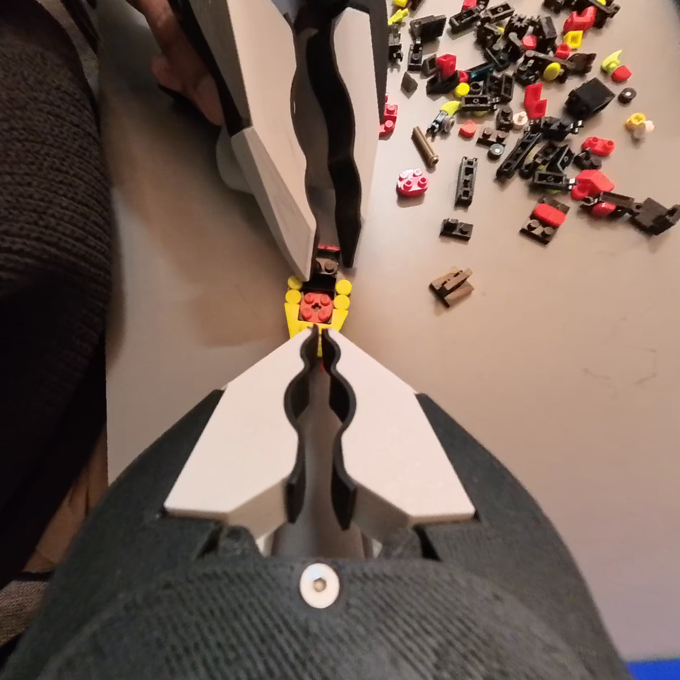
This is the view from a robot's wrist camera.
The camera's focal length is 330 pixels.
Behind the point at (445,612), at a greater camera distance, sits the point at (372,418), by 3.9 cm.
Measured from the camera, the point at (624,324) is 17.6 cm away.
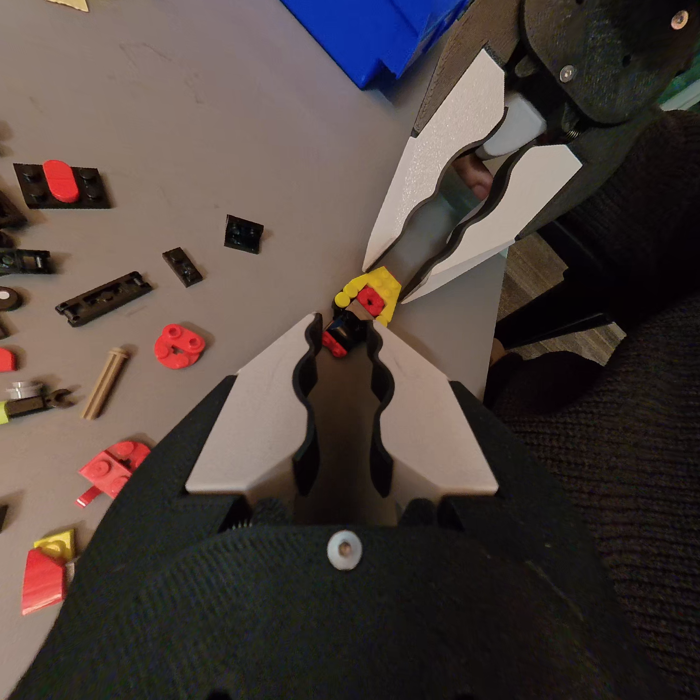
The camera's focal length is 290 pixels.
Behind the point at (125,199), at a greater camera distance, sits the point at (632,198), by 10.4 cm.
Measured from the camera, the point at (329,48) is 21.0 cm away.
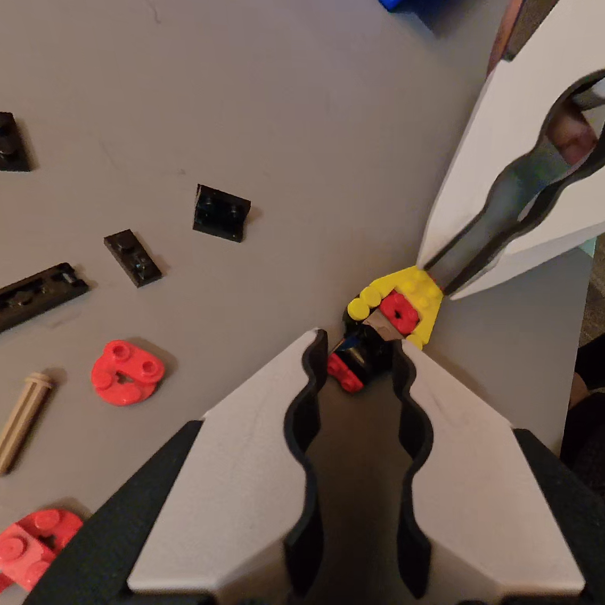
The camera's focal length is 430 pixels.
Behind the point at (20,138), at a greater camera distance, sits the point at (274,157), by 4.0 cm.
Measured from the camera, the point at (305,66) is 21.2 cm away.
